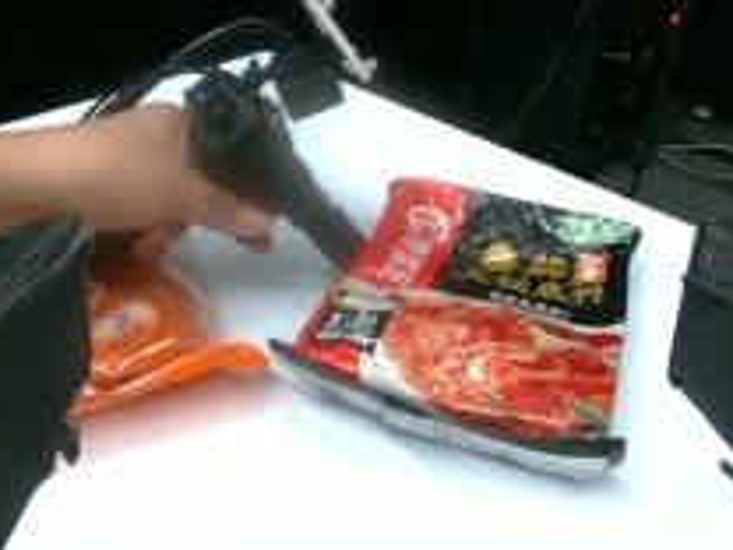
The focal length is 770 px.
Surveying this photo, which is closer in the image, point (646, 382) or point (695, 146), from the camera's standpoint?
point (646, 382)

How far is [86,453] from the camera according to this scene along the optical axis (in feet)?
1.074

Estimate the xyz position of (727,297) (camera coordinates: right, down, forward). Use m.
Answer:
(0.041, 0.002, 0.092)

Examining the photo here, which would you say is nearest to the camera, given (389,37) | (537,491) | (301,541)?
(301,541)

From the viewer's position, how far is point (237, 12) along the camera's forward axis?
4.916 feet

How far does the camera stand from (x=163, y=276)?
1.339 ft

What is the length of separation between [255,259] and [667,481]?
0.802ft

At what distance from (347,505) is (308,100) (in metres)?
0.189

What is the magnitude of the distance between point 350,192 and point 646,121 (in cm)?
135.6

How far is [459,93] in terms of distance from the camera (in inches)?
60.40

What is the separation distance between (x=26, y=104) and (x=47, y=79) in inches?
2.18

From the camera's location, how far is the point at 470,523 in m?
0.315

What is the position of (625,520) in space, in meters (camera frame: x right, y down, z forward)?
(0.103, 0.098, 0.323)

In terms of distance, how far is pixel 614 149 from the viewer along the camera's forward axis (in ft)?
6.166

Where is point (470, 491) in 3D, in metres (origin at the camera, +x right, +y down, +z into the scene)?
(0.042, 0.090, 0.328)

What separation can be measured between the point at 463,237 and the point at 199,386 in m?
0.165

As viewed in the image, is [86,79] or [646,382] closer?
[646,382]

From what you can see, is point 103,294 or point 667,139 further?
point 667,139

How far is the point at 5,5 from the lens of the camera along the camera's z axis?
1.126 meters

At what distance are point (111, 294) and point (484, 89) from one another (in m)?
1.310

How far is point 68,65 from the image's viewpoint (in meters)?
1.259

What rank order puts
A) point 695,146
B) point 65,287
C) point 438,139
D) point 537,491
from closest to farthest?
point 65,287
point 537,491
point 438,139
point 695,146

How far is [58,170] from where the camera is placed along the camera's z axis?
331 millimetres
